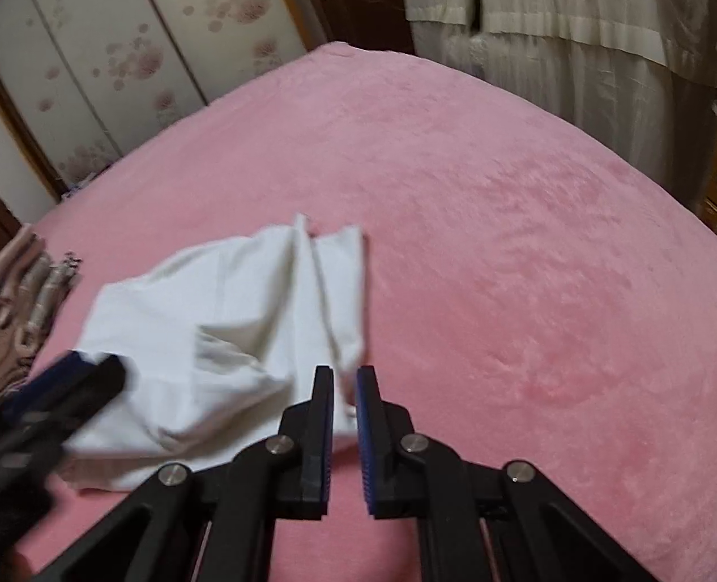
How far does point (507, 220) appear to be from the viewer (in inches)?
9.14

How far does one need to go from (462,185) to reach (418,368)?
16.8 cm

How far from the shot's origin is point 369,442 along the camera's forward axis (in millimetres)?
84

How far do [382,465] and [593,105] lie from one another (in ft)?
3.313

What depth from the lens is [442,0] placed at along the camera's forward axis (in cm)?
103.0

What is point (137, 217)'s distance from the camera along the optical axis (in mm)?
537

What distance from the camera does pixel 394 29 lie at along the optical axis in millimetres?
2197

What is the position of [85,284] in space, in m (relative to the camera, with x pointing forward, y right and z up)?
(0.449, -0.456, 0.009)

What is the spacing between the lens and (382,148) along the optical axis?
0.357 m

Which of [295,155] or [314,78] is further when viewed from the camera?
[314,78]

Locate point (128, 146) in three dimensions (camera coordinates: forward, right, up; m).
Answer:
(1.799, -1.530, 0.968)

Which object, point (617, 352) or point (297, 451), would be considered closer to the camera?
point (297, 451)

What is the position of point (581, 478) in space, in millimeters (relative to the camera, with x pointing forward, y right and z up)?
(116, 103, -85)

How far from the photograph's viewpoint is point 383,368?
193 mm

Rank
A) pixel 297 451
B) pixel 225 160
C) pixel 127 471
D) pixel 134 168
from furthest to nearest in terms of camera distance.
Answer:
pixel 134 168 > pixel 225 160 > pixel 127 471 > pixel 297 451

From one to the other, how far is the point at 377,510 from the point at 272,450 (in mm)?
28

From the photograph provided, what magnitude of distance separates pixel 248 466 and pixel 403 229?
0.718 ft

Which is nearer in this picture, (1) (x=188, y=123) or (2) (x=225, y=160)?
(2) (x=225, y=160)

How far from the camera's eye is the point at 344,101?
51.9 centimetres

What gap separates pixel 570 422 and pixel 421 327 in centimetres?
10.2

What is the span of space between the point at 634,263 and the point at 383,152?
0.884 ft

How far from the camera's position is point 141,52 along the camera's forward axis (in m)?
1.407

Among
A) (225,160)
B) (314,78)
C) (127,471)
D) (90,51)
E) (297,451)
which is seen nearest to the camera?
(297,451)
